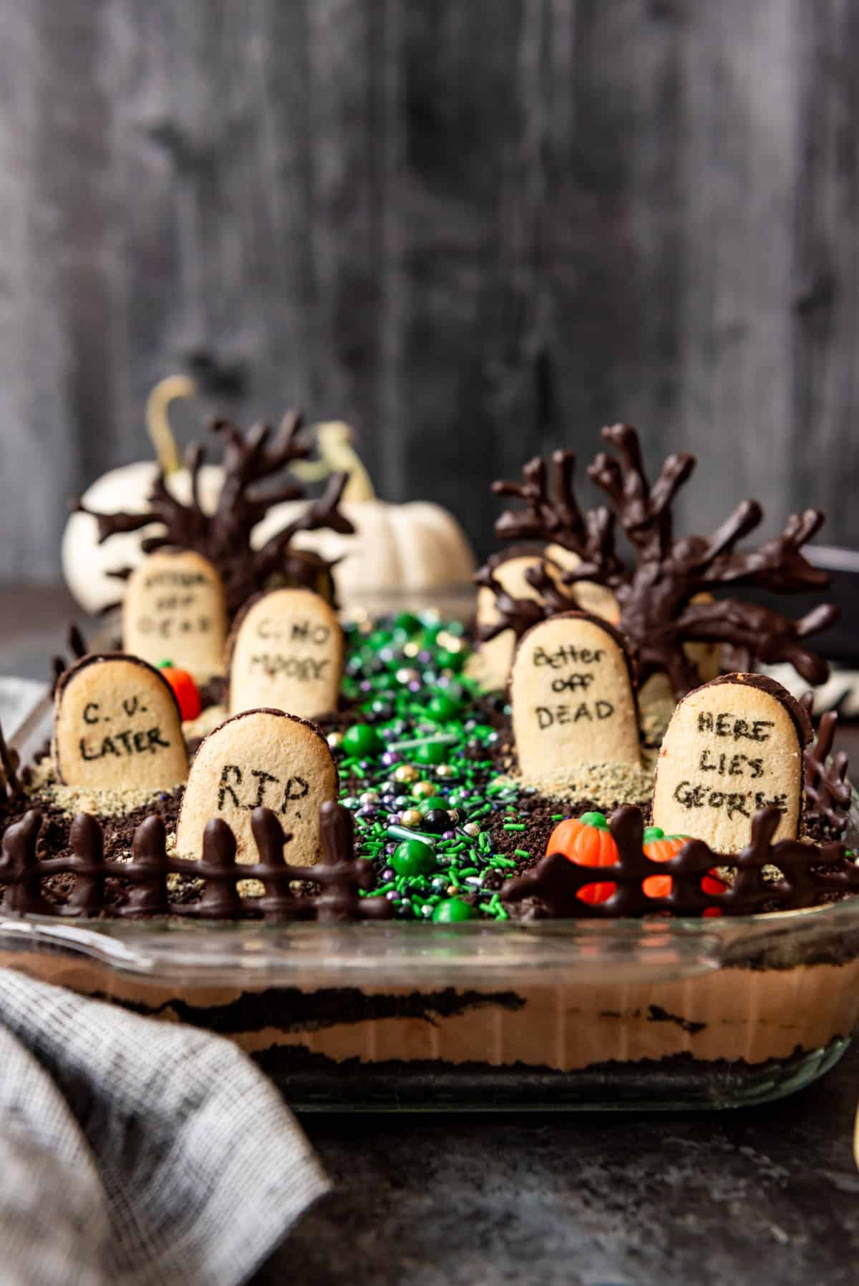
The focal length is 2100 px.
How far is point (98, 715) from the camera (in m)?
0.651
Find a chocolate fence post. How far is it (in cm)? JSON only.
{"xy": [344, 872], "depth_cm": 53.2}
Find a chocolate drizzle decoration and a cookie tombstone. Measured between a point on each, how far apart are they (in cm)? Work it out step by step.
Chocolate drizzle decoration: at (668, 563), depth ≈ 74.5 cm
Cookie tombstone: at (731, 762), depth ≈ 58.0 cm
Difference across the image ≈ 6.1 cm
Depth difference = 74.5 - 58.0 = 16.5 cm
Total distance = √(difference across the image² + depth difference²) = √(6.1² + 16.5²) = 17.6 cm
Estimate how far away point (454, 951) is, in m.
0.510
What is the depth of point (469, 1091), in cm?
53.6
